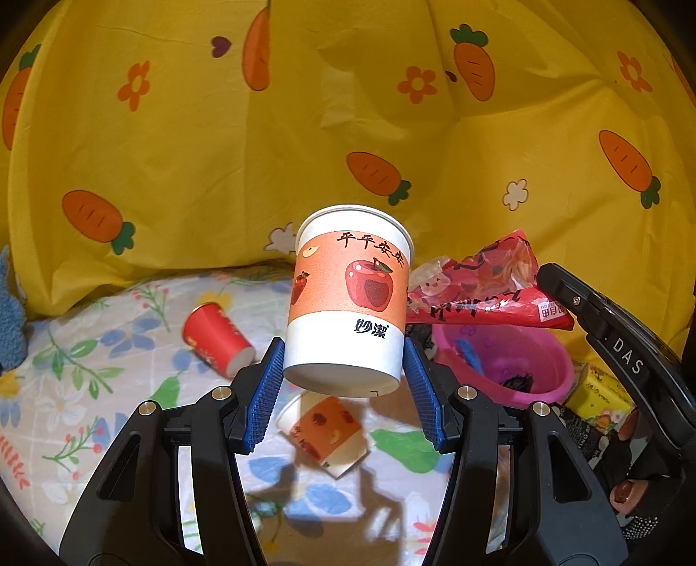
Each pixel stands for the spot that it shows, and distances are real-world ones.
The direct distance between the spot at [365, 470] and the spot at [124, 218] works out to 51.4 centimeters.
When the spot at [290, 465] and the spot at [191, 203] are compared by camera distance, the farther is the spot at [191, 203].
The distance between the lens and the spot at [124, 218] is 33.1 centimeters.
Measured from the camera, the spot at [166, 186] is 31.1 centimeters away.
Seen from the camera, of the spot at [365, 470] and the spot at [393, 440] the further one is the spot at [393, 440].
